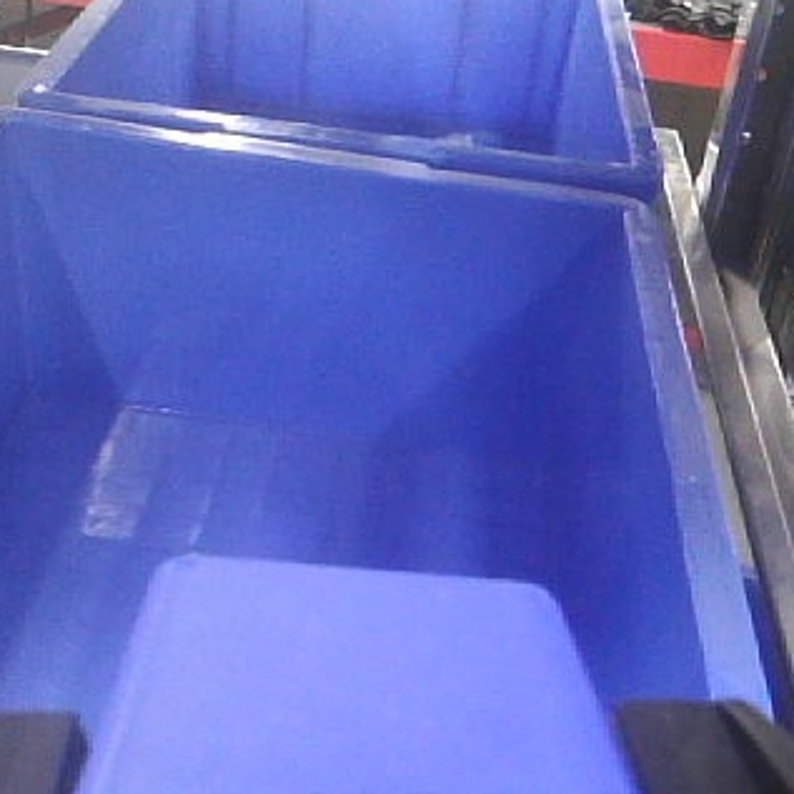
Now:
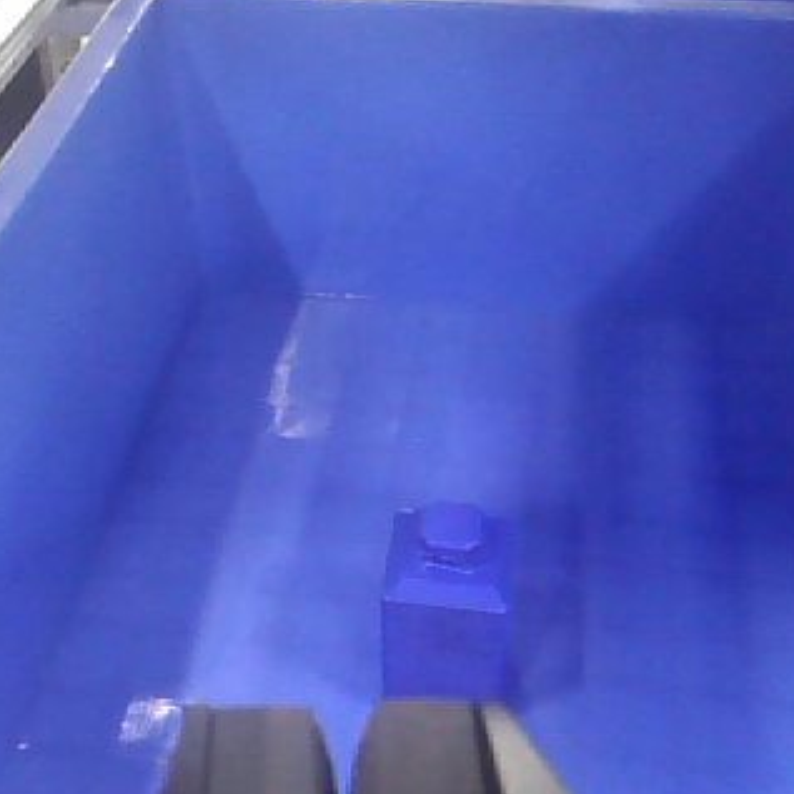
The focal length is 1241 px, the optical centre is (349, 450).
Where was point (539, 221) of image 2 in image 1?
[341, 355]
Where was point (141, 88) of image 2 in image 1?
out of view
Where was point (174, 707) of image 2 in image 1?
out of view
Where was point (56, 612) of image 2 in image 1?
out of view
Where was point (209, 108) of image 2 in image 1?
[42, 228]
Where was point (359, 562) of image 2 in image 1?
hidden
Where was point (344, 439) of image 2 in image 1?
[146, 541]
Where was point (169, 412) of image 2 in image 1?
out of view
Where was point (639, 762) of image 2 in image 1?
out of view
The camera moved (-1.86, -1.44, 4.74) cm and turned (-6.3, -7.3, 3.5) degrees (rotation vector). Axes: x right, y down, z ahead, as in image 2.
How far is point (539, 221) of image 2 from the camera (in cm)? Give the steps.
In image 1: (341, 355)
Lens distortion: small
Corrected for the turn = (341, 355) rotated by (6.3, 7.3, -3.5) degrees = (491, 211)
Shift in x = 491 - 539 = -48 px
Pixels from centre = 491 - 349 = 142 px
Depth = (focal length * move right - pixels from centre * move ahead) / shift = (1241 * (-1.86) - 142 * 4.74) / (-48) = (-2308.26 - 673.08) / (-48) = -2981.34 / (-48) = 62.1 cm
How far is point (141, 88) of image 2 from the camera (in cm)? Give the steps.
In image 1: out of view, so can't triangulate
Depth by eye ≈ 56.8 cm
